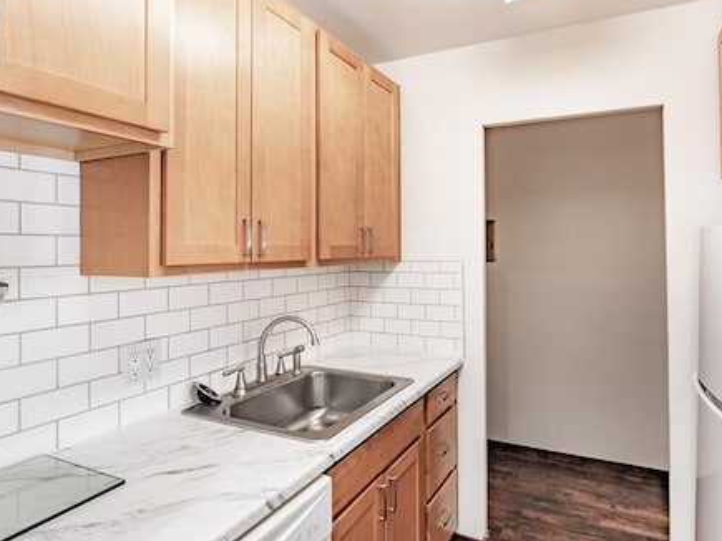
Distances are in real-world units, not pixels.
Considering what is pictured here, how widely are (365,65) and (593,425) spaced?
8.90 ft

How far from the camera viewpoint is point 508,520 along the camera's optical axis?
2.44 metres

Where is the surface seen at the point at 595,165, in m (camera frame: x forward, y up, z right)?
(2.93, 0.72, 1.59)

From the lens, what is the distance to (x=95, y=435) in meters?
1.43

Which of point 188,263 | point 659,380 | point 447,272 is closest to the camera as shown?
point 188,263

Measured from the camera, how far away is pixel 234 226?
1.44 meters

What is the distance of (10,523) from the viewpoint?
101 centimetres

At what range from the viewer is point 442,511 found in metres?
2.07

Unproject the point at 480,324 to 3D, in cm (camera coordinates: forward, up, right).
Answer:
(220, -26, 59)

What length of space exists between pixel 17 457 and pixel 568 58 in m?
2.37

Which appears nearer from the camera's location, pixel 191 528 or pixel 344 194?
pixel 191 528

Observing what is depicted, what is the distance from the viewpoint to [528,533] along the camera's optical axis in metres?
2.31

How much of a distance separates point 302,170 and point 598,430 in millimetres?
2682

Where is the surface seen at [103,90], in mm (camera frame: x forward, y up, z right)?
(1013, 370, -516)

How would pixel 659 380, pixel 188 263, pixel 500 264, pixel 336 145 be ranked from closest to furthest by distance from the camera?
pixel 188 263 → pixel 336 145 → pixel 659 380 → pixel 500 264

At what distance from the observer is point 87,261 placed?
4.52 ft

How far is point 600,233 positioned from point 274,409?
2349 millimetres

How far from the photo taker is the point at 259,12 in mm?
1509

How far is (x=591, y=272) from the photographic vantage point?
2.97m

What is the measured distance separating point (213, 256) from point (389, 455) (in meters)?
0.89

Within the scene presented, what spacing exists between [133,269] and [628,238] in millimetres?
2826

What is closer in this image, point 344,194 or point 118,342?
point 118,342

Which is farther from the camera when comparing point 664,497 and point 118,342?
point 664,497
